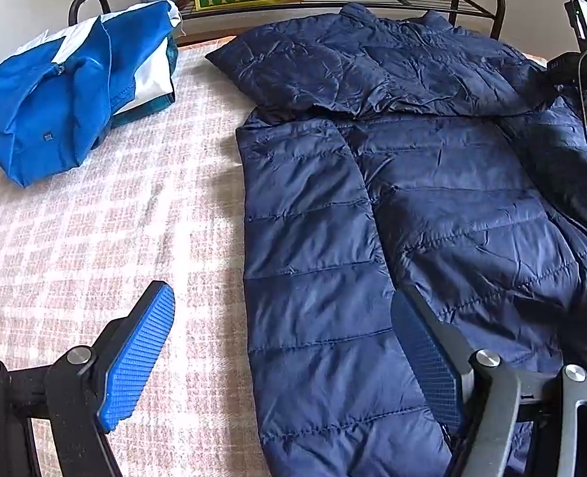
Q: Point to a blue garment, then give the depth in inches. Not visible? Then just say None.
A: (58, 110), 12 in
Q: Find a checked cloth and give the pixel. Not visible? Then just say None.
A: (85, 236)
Q: Does the spot at pixel (160, 328) appear closer to the camera than the navy puffer jacket at (416, 192) in this picture? Not visible? Then just say None.
A: yes
